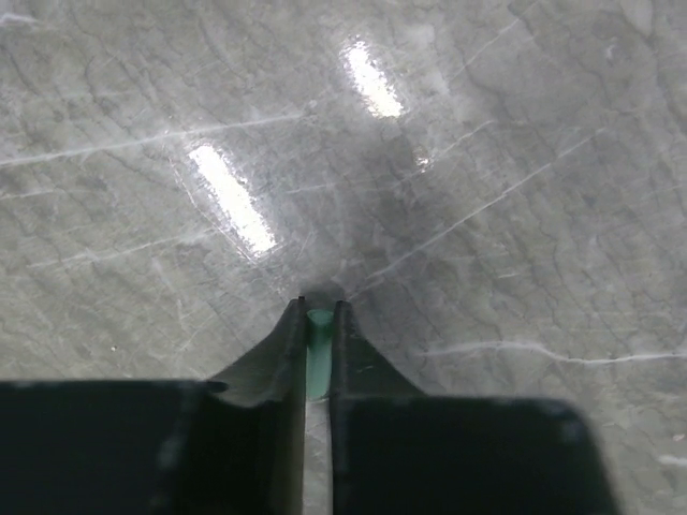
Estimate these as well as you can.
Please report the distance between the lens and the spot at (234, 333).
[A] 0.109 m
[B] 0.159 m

[B]

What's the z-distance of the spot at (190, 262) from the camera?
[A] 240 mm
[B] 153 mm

[B]

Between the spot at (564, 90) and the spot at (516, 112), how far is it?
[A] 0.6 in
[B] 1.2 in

[A]

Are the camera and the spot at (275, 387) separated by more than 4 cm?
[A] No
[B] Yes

[B]

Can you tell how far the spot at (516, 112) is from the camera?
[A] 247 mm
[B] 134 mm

[B]

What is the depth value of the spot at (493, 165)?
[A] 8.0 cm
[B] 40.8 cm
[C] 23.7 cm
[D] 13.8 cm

[D]

